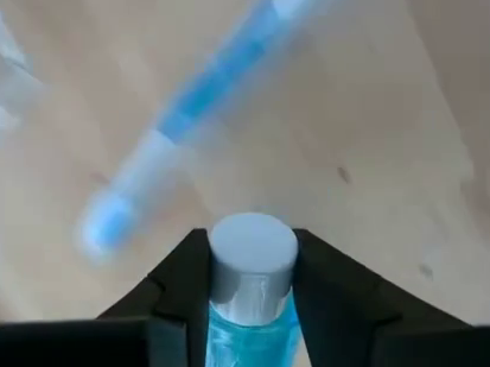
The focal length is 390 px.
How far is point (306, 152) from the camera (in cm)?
13.6
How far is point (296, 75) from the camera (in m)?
0.127
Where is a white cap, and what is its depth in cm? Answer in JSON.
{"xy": [254, 242], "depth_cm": 9.4}
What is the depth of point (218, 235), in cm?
9.5
